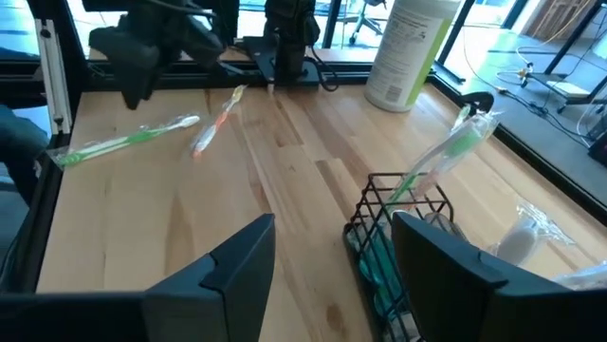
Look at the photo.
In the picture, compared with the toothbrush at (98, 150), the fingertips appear lower.
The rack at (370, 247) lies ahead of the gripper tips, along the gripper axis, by 6.5 in.
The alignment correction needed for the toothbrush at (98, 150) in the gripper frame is 11.2 in left and 2.3 in down.
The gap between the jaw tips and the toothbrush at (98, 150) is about 15.8 in.
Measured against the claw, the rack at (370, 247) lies right.
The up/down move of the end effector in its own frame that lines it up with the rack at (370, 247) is 4.9 in down.
